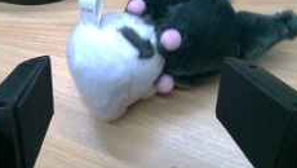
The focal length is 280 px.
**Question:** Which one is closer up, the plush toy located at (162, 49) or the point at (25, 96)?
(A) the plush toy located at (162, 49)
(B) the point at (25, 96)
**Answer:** B

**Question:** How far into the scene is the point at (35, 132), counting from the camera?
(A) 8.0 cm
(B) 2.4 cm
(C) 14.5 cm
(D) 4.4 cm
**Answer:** A

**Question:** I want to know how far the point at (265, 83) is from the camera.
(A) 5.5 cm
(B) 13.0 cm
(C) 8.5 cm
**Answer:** C

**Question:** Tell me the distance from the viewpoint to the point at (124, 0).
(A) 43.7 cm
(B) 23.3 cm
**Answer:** B

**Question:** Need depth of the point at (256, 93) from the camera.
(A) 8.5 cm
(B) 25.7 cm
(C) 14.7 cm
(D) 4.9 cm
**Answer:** A

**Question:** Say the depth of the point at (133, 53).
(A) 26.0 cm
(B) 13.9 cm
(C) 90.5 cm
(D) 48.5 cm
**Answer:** B

